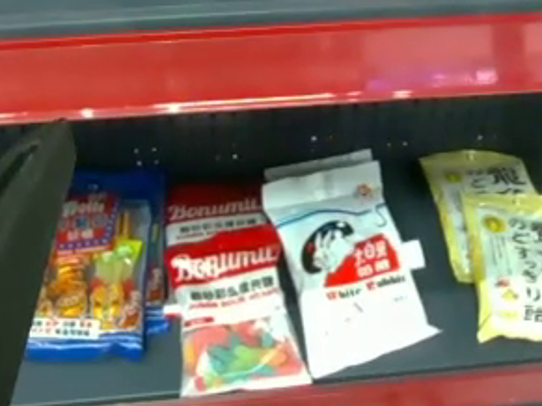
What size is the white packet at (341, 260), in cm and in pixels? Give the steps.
Actual size ~ 21.2 cm
Endpoints: (312, 174), (375, 357)
Size in the image = sqrt((375 - 312)**2 + (357 - 174)**2) = 194 px
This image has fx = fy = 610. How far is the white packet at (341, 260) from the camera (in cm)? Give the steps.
Distance = focal length * actual size / size in the image = 610 * 21.2 / 194 = 66.7 cm
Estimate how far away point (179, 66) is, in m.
0.30
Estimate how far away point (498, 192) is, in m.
0.74
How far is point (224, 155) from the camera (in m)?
0.77
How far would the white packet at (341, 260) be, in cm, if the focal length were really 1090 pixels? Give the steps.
Distance = focal length * actual size / size in the image = 1090 * 21.2 / 194 = 119.1 cm
